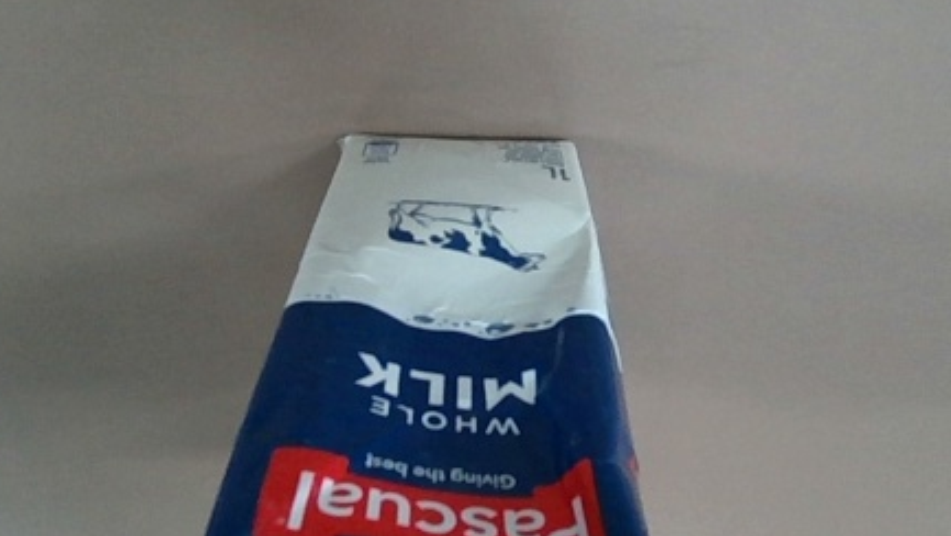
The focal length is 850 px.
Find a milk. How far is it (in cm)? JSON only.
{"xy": [431, 438], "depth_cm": 15.0}
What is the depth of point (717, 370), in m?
0.326
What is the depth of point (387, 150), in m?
0.257
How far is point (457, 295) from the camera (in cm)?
19.1
